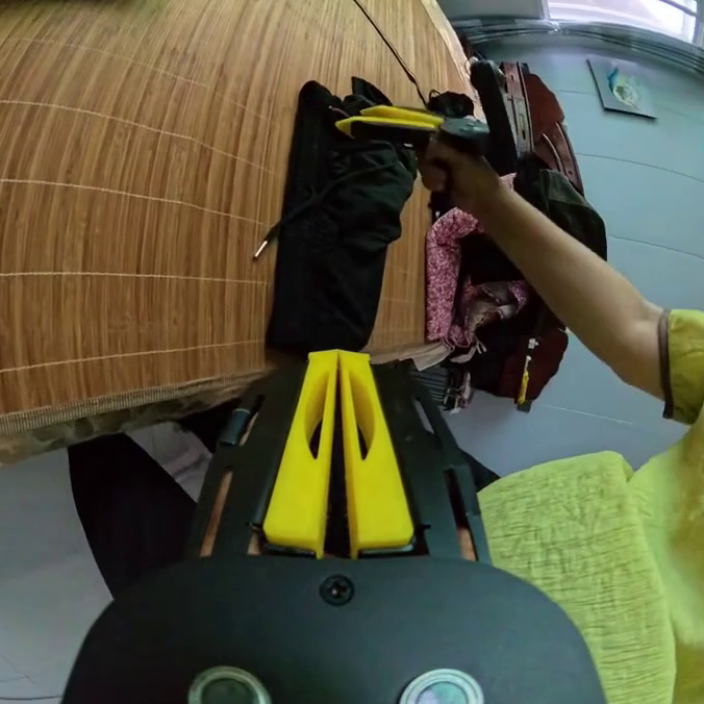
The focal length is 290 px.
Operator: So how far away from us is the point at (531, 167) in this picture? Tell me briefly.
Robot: Measured from the camera, the point at (531, 167) is 80.6 cm away.
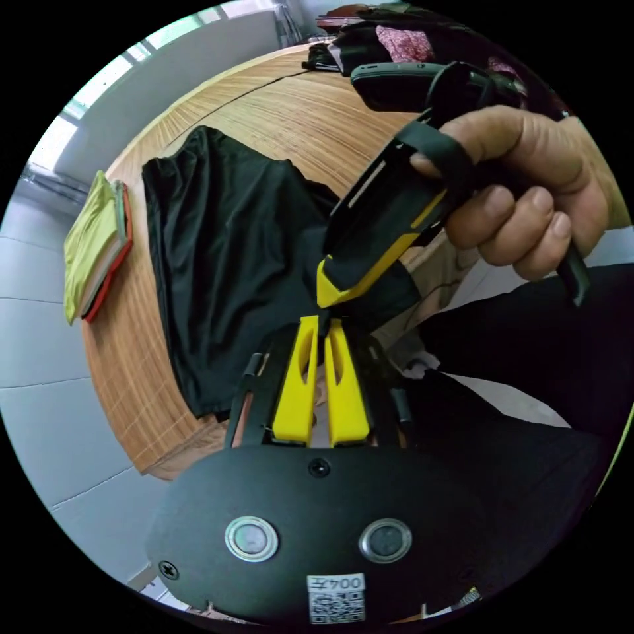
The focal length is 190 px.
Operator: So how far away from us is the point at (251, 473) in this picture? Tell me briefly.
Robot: Measured from the camera, the point at (251, 473) is 4.3 cm away.
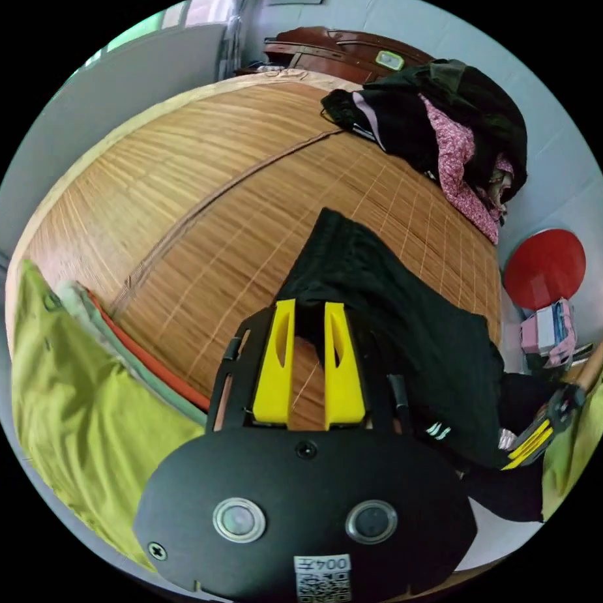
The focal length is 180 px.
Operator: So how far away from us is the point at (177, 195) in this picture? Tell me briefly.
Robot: Measured from the camera, the point at (177, 195) is 29.2 cm away.
